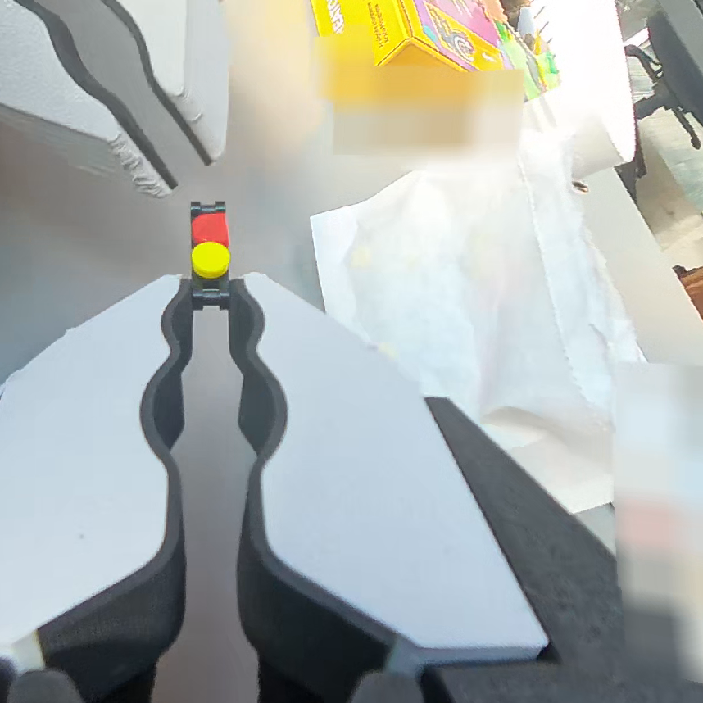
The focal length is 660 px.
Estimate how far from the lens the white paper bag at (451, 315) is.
22.5 cm

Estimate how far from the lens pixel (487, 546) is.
7.9 cm

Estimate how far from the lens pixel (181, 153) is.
22.6 cm

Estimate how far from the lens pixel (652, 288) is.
51.3 cm

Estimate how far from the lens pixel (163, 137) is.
22.2 cm

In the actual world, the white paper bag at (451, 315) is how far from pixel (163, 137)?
11.6 cm

